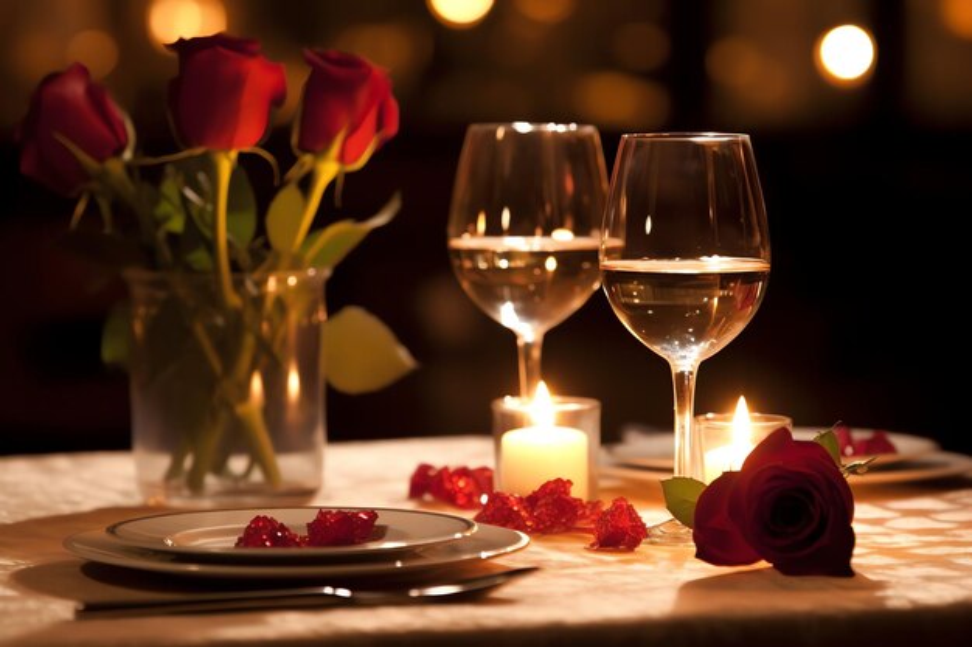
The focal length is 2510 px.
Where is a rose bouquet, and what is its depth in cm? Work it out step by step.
Position in the image: (222, 258)
Endpoints: (194, 39), (255, 491)
Apparent span = √((255 - 194)² + (491 - 39)²) = 456 px
True span ≈ 27.9 cm
Depth = focal length · true span / apparent span = 2510 · 27.9 / 456 = 153.6 cm
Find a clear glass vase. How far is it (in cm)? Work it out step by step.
Position in the image: (229, 388)
Endpoints: (213, 276), (232, 503)
Apparent span = √((232 - 213)² + (503 - 276)²) = 228 px
True span ≈ 13.9 cm
Depth = focal length · true span / apparent span = 2510 · 13.9 / 228 = 153.0 cm
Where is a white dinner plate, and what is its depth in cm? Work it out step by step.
Position in the image: (269, 571)
Endpoints: (73, 553), (525, 543)
Apparent span = √((525 - 73)² + (553 - 543)²) = 452 px
True span ≈ 22.0 cm
Depth = focal length · true span / apparent span = 2510 · 22.0 / 452 = 122.2 cm
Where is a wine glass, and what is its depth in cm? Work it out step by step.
Position in the image: (685, 262)
Endpoints: (682, 542), (685, 132)
Apparent span = √((685 - 682)² + (542 - 132)²) = 410 px
True span ≈ 22.1 cm
Depth = focal length · true span / apparent span = 2510 · 22.1 / 410 = 135.3 cm
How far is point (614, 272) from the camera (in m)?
1.368
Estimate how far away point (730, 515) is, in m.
1.254
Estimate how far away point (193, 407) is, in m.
1.535
